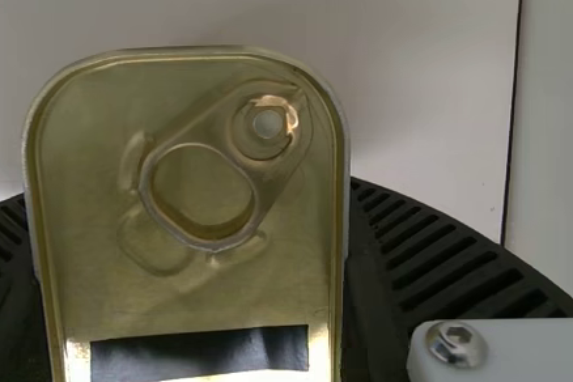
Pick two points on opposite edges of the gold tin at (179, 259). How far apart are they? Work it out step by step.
Actual span ≈ 5.2 cm
Endpoints: (35, 259), (343, 259)
Span in the image = 343 - 35 = 308 px
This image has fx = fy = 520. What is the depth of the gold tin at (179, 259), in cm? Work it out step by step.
Depth = focal length * actual span / span in the image = 520 * 5.2 / 308 = 8.8 cm
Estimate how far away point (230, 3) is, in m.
0.149
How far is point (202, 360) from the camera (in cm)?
9.0
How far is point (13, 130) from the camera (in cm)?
14.3
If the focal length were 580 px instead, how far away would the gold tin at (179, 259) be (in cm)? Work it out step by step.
Depth = focal length * actual span / span in the image = 580 * 5.2 / 308 = 9.8 cm
